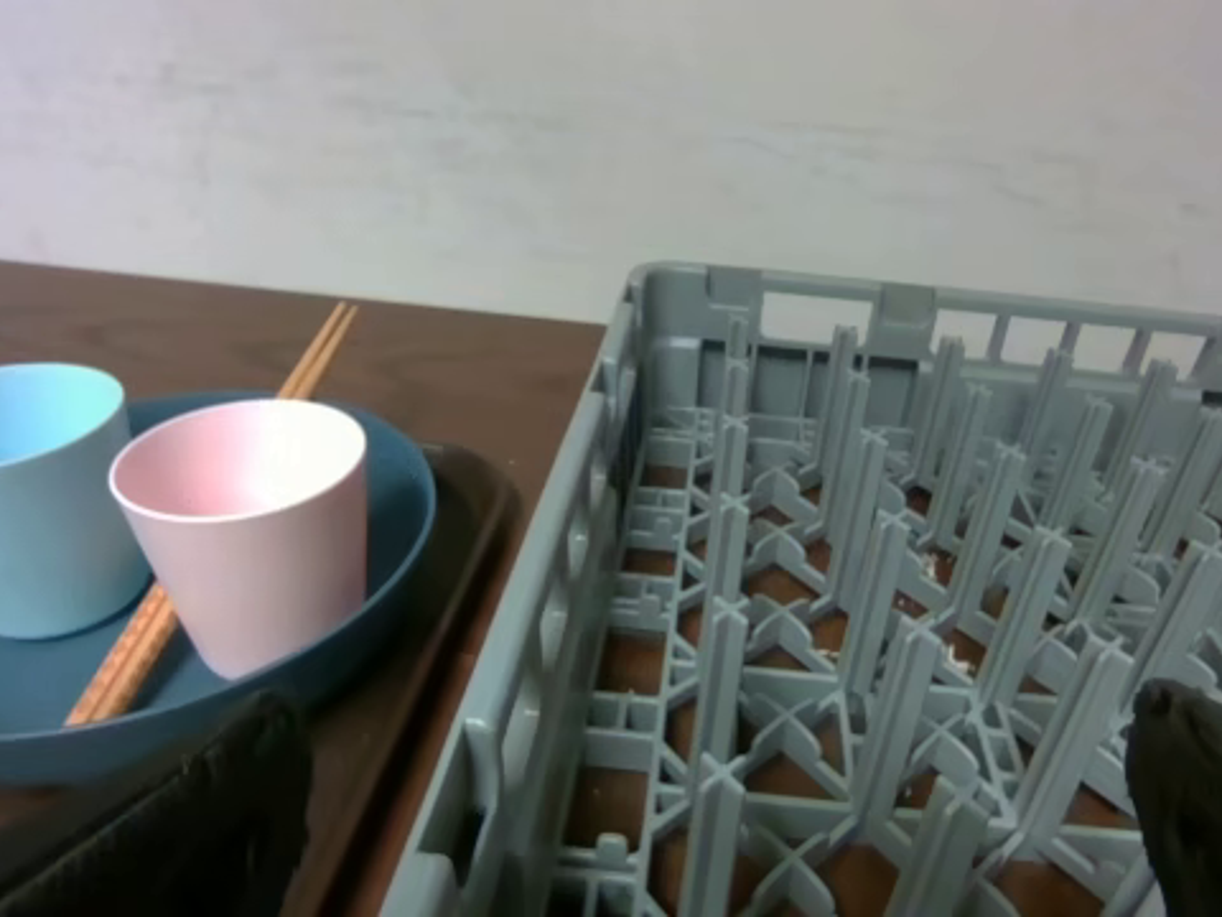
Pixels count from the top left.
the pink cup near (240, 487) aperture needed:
7 centimeters
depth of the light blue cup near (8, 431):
31 centimeters
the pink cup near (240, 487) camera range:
31 centimeters
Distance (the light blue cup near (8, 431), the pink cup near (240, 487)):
9 centimeters
